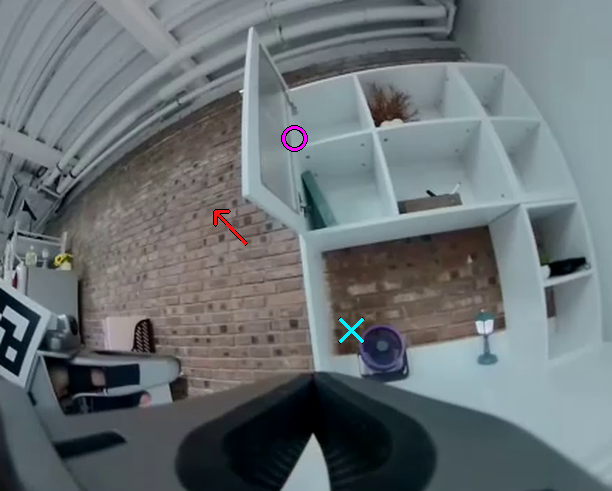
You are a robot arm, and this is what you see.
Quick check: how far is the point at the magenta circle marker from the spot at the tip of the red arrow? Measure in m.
around 0.640 m
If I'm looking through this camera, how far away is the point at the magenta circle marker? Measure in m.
around 0.726 m
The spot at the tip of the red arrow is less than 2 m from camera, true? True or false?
true
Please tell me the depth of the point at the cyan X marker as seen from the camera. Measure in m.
around 0.827 m
